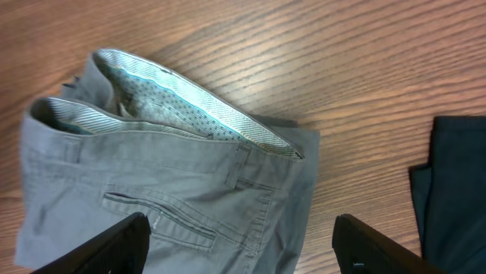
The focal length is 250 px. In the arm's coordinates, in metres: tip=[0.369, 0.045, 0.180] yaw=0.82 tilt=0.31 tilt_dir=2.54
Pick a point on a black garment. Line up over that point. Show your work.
Black garment: at (448, 180)
Where the gripper would land: (249, 147)
Gap right in the image ~ 0.213 m
Gap up in the image ~ -0.031 m
Image right, in the arm's axes = (cos(yaw), sin(yaw)) = (cos(0.82), sin(0.82)) = (0.682, 0.731)
Image up, in the arm's axes = (-sin(yaw), cos(yaw)) = (-0.731, 0.682)
Move = gap right * image right + gap up * image up = 0.213 * (0.682, 0.731) + (-0.031) * (-0.731, 0.682) = (0.168, 0.135) m
Target = tip + move = (0.369, 0.045) + (0.168, 0.135) = (0.537, 0.180) m
Distance to move = sqrt(0.168**2 + 0.135**2) = 0.216 m
Already lined up (within 0.02 m)? 0.216 >= 0.02, so no
